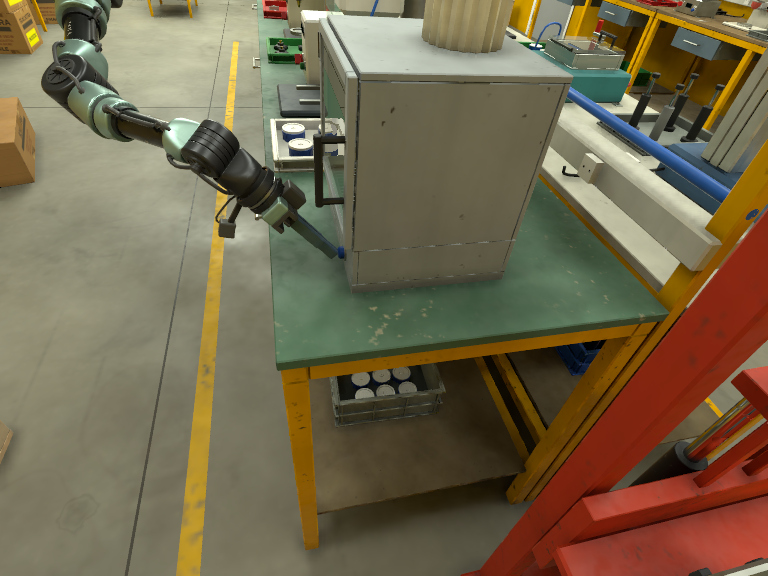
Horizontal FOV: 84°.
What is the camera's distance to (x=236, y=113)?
3.381 meters

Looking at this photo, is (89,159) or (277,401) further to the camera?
(89,159)

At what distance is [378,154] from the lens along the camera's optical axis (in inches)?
22.17

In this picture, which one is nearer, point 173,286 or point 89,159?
point 173,286

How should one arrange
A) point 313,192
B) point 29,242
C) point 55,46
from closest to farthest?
point 55,46, point 313,192, point 29,242

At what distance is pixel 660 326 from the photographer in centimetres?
79.0

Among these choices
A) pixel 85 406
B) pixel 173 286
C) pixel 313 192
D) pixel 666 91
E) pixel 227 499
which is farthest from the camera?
pixel 666 91

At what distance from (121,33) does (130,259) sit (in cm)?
418.7

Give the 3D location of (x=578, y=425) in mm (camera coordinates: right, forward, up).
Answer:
(463, 1020, -328)

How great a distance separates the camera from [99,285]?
1.881 meters

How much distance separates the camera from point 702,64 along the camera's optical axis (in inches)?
152.37

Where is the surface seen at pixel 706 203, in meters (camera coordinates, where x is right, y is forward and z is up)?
(0.773, 1.026, 0.203)

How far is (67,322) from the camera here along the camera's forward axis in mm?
1716

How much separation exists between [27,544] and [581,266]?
1564 mm

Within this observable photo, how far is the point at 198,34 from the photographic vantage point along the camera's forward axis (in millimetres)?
4963

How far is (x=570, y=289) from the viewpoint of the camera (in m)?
0.781

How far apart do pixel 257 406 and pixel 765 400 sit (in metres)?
1.365

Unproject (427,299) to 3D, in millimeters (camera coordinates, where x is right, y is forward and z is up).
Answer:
(74, 731, -20)

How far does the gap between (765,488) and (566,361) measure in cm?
75.4

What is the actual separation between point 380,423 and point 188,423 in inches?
26.40

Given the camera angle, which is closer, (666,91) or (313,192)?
(313,192)

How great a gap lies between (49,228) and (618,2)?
15.612 ft

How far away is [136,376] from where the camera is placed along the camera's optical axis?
5.116 feet
